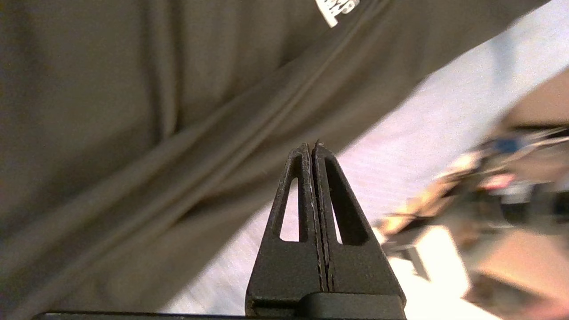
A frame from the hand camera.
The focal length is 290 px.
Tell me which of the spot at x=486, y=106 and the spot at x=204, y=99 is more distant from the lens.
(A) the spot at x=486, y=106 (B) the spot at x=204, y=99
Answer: A
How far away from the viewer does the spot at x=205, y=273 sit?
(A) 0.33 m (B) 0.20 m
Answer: B
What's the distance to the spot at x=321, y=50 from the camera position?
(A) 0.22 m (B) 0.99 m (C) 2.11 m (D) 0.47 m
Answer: A
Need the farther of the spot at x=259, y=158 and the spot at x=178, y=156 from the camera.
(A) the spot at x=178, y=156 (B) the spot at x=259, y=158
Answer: B
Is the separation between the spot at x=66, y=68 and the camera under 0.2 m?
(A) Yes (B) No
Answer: A
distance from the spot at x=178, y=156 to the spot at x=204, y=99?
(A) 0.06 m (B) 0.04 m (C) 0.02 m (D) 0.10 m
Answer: B
